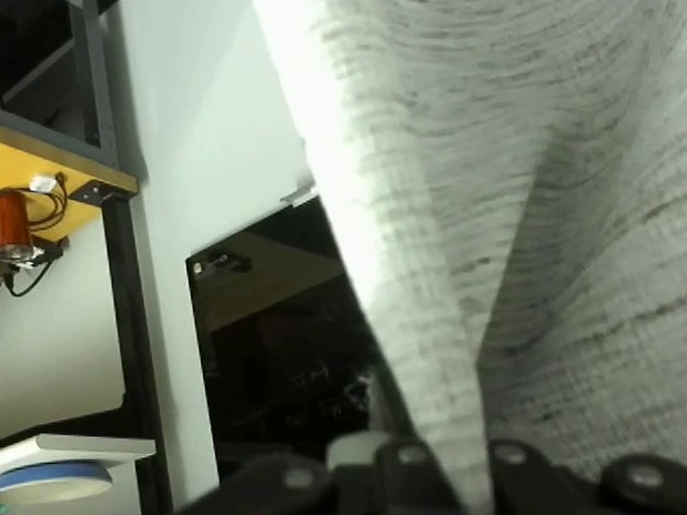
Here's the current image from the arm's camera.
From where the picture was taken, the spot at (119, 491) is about 1.637 meters away.
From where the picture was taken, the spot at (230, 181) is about 1.826 meters away.
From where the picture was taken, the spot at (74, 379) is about 1.832 meters away.
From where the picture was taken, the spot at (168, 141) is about 1.984 meters away.
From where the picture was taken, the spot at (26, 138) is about 1.661 meters away.
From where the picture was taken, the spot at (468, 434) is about 0.128 meters away.
